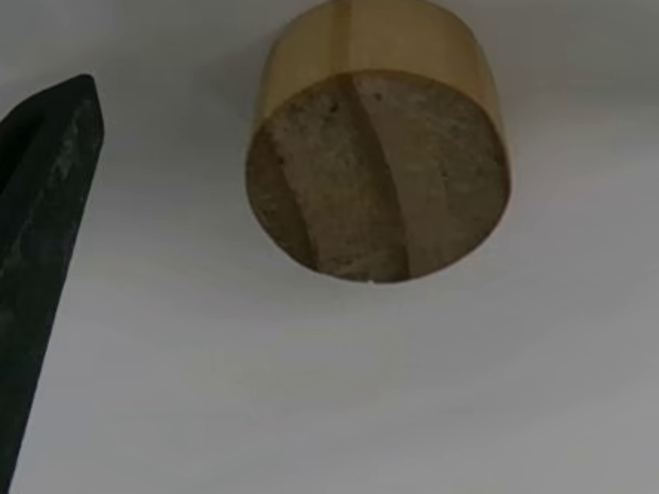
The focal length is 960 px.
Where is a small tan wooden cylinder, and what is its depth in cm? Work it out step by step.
Position in the image: (374, 153)
Edge pixels: (253, 137), (502, 137)
Apparent span = 502 - 253 = 249 px
Real span: about 2.9 cm
Depth = focal length * real span / apparent span = 960 * 2.9 / 249 = 11.2 cm
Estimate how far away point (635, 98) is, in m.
0.13
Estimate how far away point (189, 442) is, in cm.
17.2
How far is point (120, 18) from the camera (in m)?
0.13
